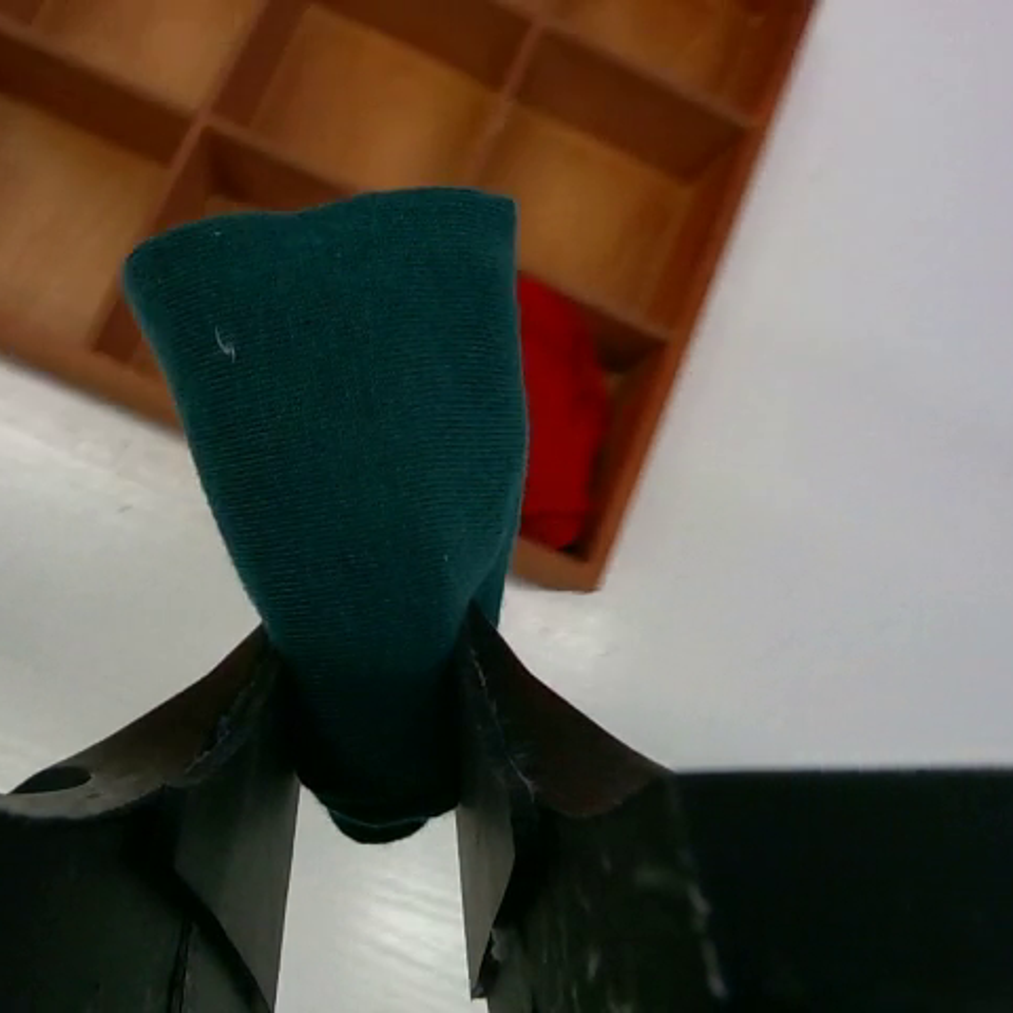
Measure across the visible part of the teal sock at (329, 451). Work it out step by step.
Physical size ≈ 9.3 cm
Endpoints: (317, 210), (350, 833)
Size in the image = √((350 - 317)² + (833 - 210)²) = 624 px
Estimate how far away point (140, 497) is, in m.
0.29
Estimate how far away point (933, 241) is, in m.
0.34
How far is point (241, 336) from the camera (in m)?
0.11
